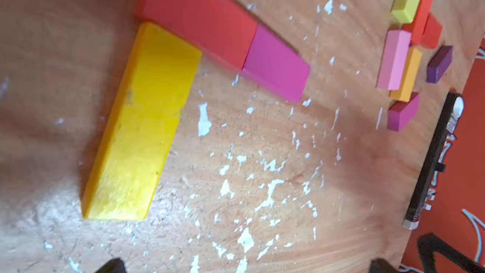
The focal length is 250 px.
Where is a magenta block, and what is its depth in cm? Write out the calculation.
Pixel: (274, 70)
Endpoints: (262, 85), (289, 47)
Span in pixels = sqrt((289 - 262)**2 + (85 - 47)**2) = 47 px
Real span ~ 3.1 cm
Depth = focal length * real span / span in pixels = 250 * 3.1 / 47 = 16.5 cm
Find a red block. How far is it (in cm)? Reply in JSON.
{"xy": [198, 16], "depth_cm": 12.3}
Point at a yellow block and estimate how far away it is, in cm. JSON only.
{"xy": [141, 123], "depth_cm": 11.9}
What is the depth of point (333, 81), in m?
0.233
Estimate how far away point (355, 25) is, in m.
0.233
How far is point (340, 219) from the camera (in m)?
0.315
